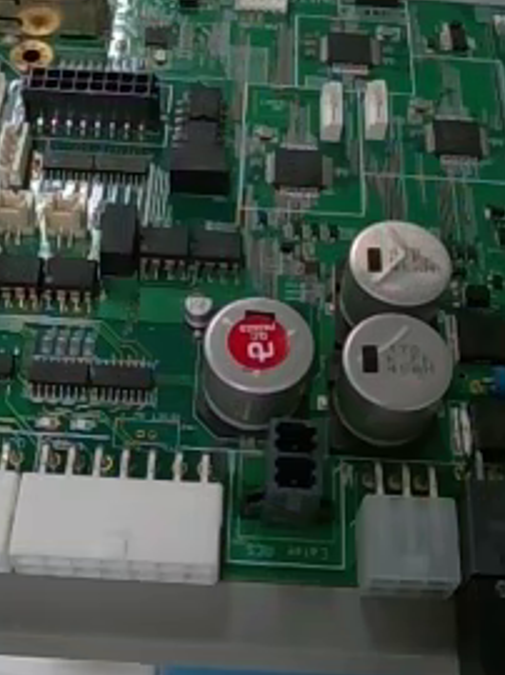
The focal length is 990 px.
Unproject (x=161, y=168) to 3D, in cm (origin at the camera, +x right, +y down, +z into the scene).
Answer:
(-1.8, -3.4, 19.7)

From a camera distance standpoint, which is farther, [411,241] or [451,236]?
[451,236]

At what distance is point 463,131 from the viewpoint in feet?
0.672

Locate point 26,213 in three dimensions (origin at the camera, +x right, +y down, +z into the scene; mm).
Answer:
(-42, -23, 182)

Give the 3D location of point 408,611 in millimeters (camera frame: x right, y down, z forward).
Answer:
(24, 42, 153)

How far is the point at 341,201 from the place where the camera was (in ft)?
0.642

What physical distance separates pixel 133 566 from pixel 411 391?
5.0 cm

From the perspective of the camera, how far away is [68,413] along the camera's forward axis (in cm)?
16.8

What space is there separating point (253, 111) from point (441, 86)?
0.139ft

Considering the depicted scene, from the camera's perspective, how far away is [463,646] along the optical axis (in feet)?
0.477

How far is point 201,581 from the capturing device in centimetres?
15.1

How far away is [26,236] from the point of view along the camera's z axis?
18.5 centimetres

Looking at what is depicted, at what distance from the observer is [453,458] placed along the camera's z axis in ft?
0.544

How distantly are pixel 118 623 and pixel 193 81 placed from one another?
116 millimetres

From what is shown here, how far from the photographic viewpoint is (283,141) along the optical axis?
8.00 inches

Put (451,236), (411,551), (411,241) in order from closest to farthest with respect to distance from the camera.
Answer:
(411,551) < (411,241) < (451,236)

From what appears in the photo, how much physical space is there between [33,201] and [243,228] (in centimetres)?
4.0

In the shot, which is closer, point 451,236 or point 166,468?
point 166,468

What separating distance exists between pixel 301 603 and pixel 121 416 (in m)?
0.043

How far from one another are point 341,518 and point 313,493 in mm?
16

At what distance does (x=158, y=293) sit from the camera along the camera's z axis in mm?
182

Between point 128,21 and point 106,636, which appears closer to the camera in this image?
point 106,636

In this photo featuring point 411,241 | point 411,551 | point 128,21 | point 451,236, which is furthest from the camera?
point 128,21
